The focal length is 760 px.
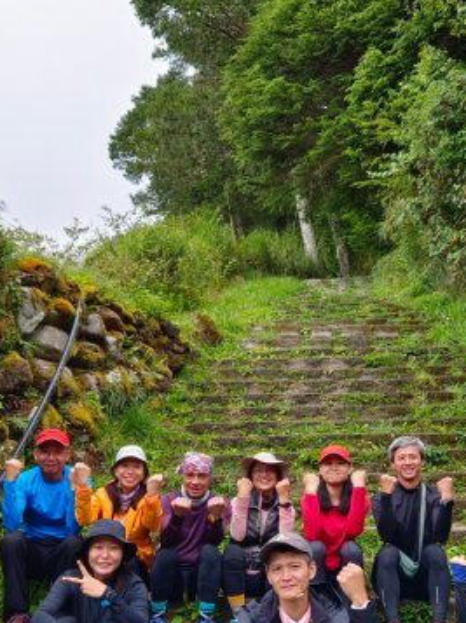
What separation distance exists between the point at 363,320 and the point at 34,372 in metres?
5.45

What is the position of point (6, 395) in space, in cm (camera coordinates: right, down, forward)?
(-168, 62, 558)

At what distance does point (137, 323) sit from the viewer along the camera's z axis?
813 centimetres

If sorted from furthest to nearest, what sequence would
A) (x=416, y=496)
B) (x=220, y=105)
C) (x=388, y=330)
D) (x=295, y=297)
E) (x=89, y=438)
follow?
(x=220, y=105)
(x=295, y=297)
(x=388, y=330)
(x=89, y=438)
(x=416, y=496)

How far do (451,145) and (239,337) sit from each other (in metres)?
3.51

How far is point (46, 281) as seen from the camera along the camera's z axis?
6.91 metres

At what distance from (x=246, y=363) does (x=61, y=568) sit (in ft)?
16.2

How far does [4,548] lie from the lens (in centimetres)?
391

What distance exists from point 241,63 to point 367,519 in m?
13.9

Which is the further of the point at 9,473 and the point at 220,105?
the point at 220,105

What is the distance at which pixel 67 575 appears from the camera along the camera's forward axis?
3251 millimetres

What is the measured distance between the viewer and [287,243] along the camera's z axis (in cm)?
1834

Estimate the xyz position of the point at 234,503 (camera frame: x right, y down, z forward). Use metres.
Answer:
(0.01, 1.08, 4.19)

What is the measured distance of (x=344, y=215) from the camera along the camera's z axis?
54.6ft

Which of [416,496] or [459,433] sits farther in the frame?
[459,433]

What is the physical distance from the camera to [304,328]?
10141 mm

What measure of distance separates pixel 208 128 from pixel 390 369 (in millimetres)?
14444

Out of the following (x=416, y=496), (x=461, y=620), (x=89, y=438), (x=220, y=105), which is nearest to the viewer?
(x=461, y=620)

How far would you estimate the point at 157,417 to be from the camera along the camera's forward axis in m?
7.19

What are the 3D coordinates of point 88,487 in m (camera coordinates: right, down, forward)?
(-0.81, 0.99, 4.17)

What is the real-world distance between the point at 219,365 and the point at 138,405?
6.12ft

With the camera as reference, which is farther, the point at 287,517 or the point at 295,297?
the point at 295,297

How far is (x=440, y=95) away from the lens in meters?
8.93
